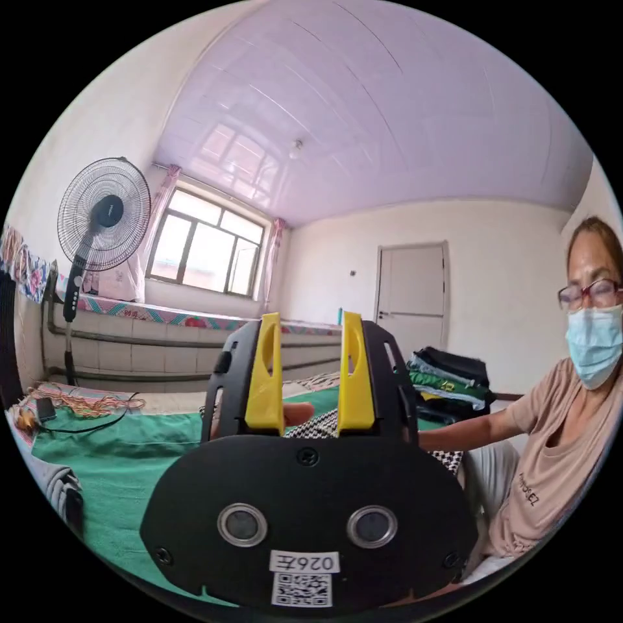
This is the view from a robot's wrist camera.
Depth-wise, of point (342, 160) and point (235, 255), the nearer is point (342, 160).
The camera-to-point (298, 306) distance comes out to 4.53 metres.
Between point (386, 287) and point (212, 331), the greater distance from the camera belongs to point (386, 287).
